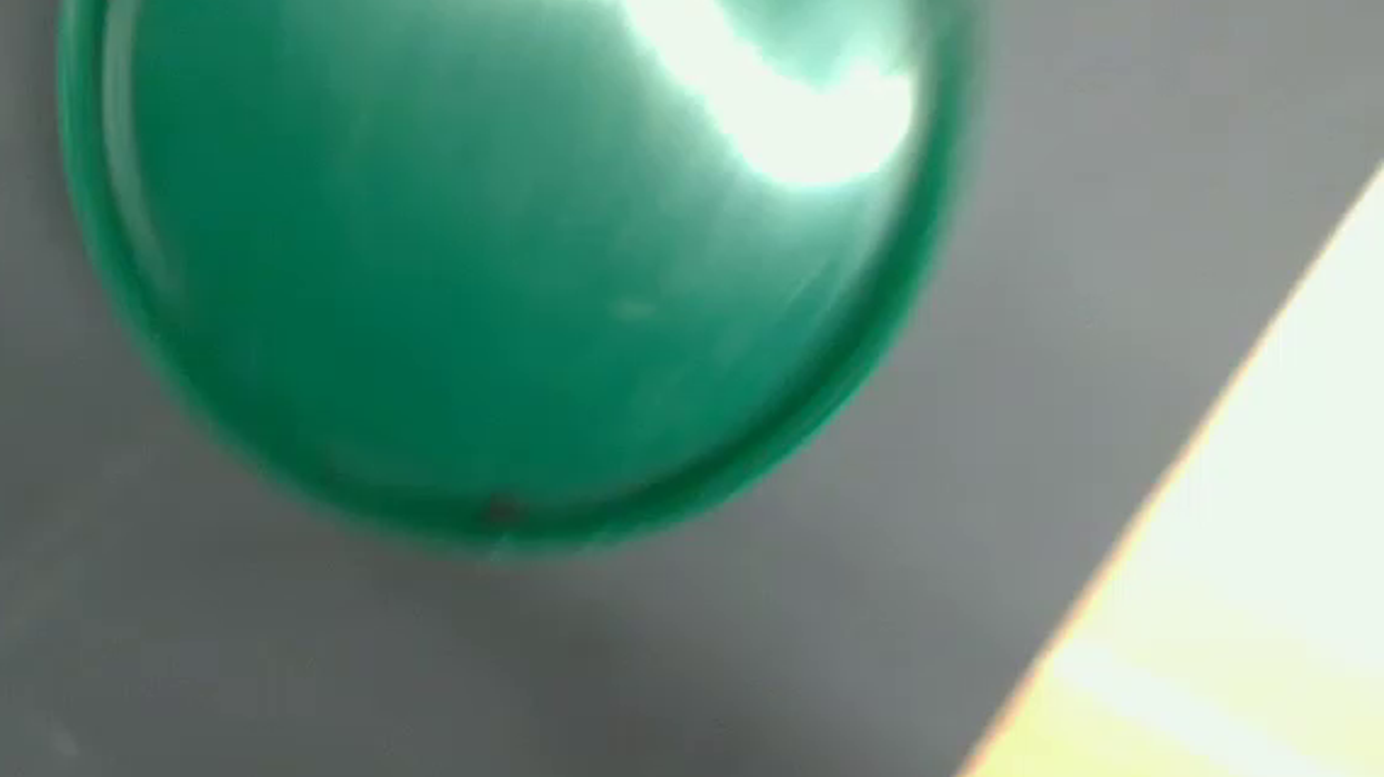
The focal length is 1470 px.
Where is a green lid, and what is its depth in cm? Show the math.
Pixel: (513, 188)
Edge pixels: (76, 203), (943, 203)
Apparent size = 943 - 76 = 867 px
Actual size ≈ 8.9 cm
Depth = focal length · actual size / apparent size = 1470 · 8.9 / 867 = 15.1 cm
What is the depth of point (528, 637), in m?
0.174
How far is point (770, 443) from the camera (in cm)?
16.3
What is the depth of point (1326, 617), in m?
0.179
